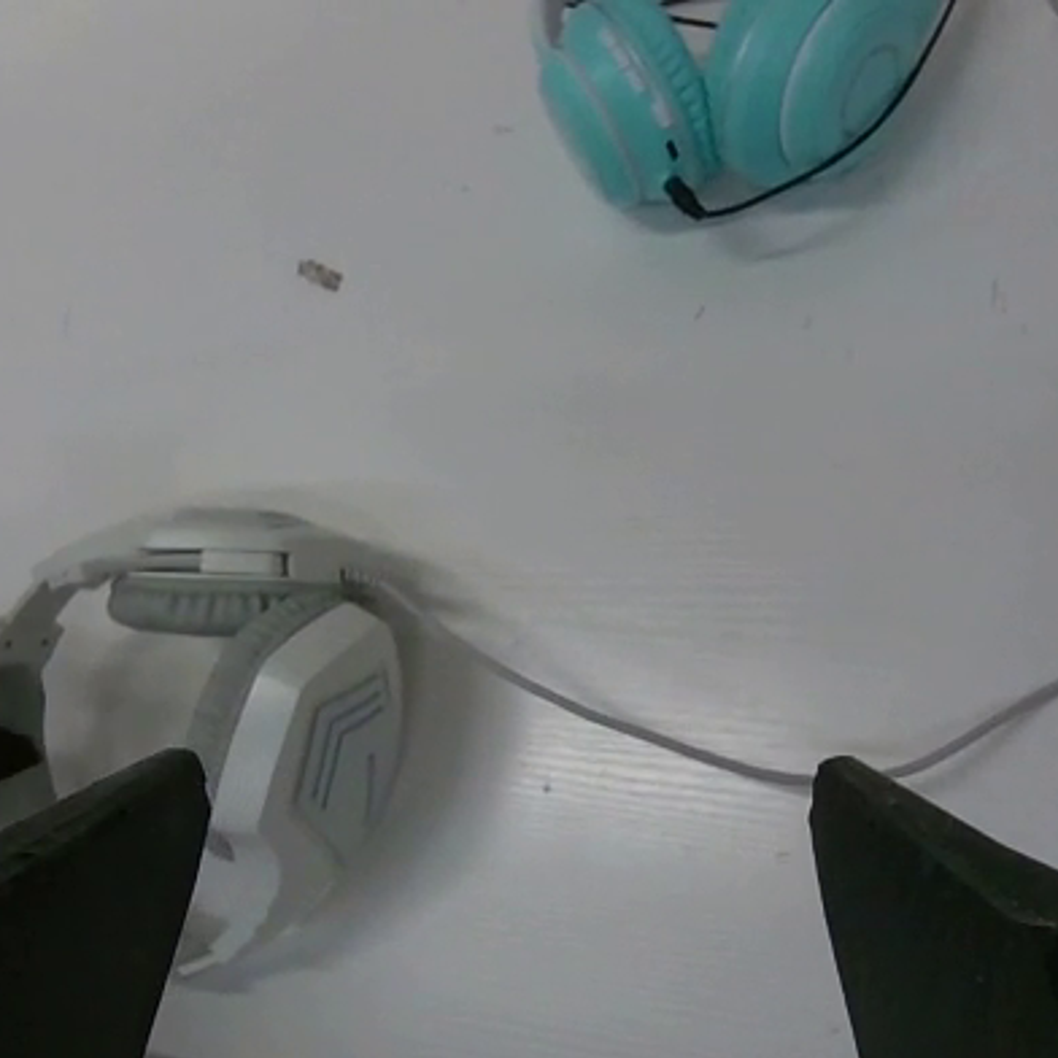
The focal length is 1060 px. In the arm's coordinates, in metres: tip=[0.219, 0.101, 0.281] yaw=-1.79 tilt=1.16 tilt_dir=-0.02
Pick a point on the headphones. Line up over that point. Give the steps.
Headphones: at (805, 79)
Where the gripper would land: (836, 855)
Gap right in the image ~ 0.018 m, after correcting for the viewing angle (in raw pixels, the point is left of the landing spot)
Gap up in the image ~ 0.271 m
Image right, in the arm's axes = (cos(yaw), sin(yaw)) = (cos(-1.79), sin(-1.79)) = (-0.217, -0.976)
Image up, in the arm's axes = (-sin(yaw), cos(yaw)) = (0.976, -0.217)
Move = gap right * image right + gap up * image up = 0.018 * (-0.217, -0.976) + 0.271 * (0.976, -0.217) = (0.261, -0.076) m
Goal = tip + move = (0.219, 0.101) + (0.261, -0.076) = (0.480, 0.025) m
Length of the move = sqrt(0.261**2 + (-0.076)**2) = 0.272 m
Lined up before moving (within 0.02 m)? 0.272 >= 0.02, so no
